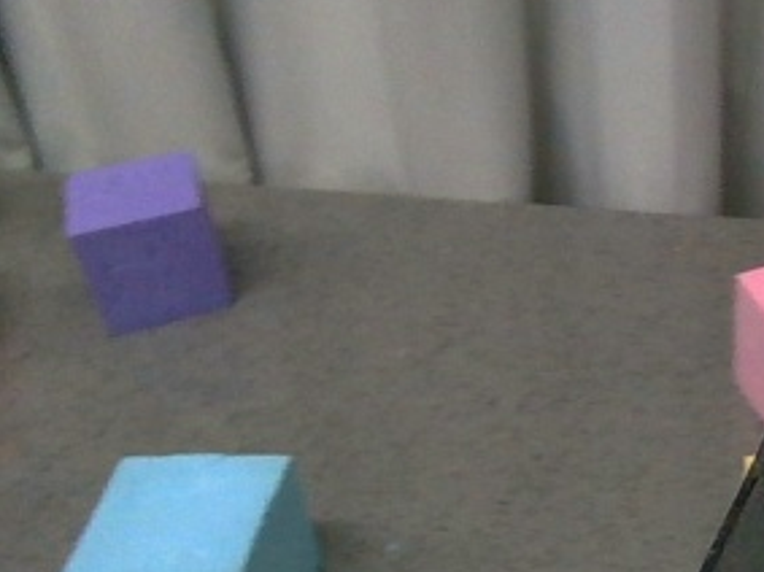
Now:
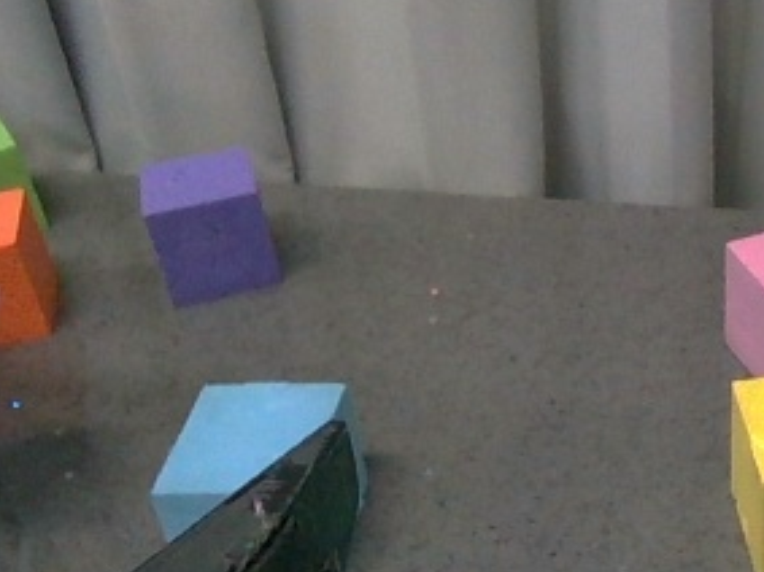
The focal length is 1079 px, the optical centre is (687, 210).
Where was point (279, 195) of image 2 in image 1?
[233, 200]
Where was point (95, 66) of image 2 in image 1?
[27, 54]
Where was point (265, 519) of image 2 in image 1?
on the gripper
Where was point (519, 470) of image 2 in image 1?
[497, 545]
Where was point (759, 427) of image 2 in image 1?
out of view
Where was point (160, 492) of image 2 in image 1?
out of view
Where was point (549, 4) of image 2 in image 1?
out of view
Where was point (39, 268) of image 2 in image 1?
out of view
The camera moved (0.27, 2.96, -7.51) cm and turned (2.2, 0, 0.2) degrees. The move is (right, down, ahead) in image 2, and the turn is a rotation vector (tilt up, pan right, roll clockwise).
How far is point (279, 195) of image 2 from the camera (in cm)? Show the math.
Match in image 1: (233, 200)
Lens distortion: small
Corrected for the turn = (233, 200) rotated by (-2.2, 0, -0.2) degrees = (233, 243)
Shift in y = 243 - 195 = 48 px
Pixels from centre = 243 - 210 = 33 px
Depth = (focal length · move down - pixels from centre · move ahead) / shift = (1079 · 2.96 - 33 · (-7.51)) / 48 = (3193.84 - (-247.83)) / 48 = 3441.67 / 48 = 71.7 cm
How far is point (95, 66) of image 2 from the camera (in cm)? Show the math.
Match in image 1: (27, 54)
Lens distortion: small
Corrected for the turn = (27, 54) rotated by (-2.2, 0, -0.2) degrees = (30, 98)
Shift in x = 30 - 95 = -65 px
Pixels from centre = 30 - 687 = -657 px
Depth = (focal length · move right - pixels from centre · move ahead) / shift = (1079 · 0.27 - (-657) · (-7.51)) / (-65) = (291.33 - 4934.07) / (-65) = -4642.74 / (-65) = 71.4 cm
